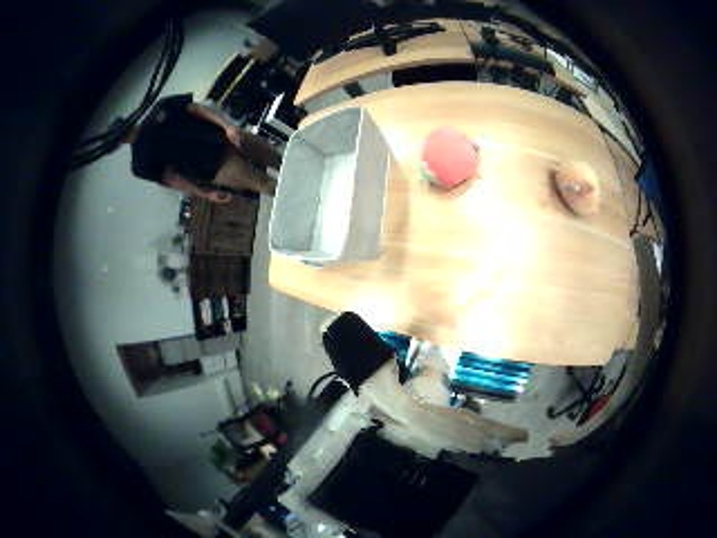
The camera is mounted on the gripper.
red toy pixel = <451, 155>
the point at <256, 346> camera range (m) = 2.114
